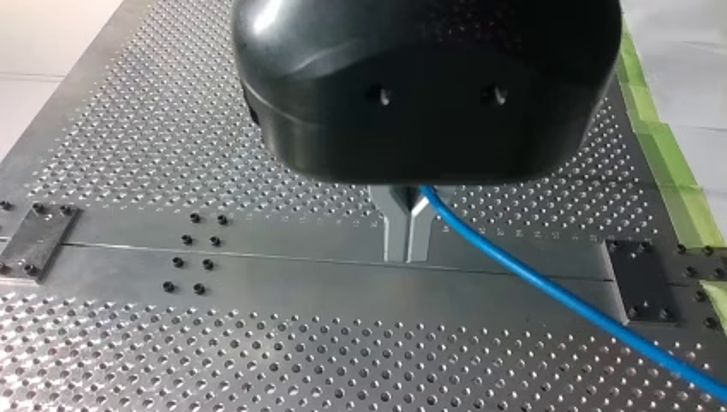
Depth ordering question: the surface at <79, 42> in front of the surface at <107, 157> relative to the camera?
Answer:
no
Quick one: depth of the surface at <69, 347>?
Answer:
That's 47.3cm.
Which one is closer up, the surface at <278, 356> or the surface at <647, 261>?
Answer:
That would be the surface at <278, 356>.
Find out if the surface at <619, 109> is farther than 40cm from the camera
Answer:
yes
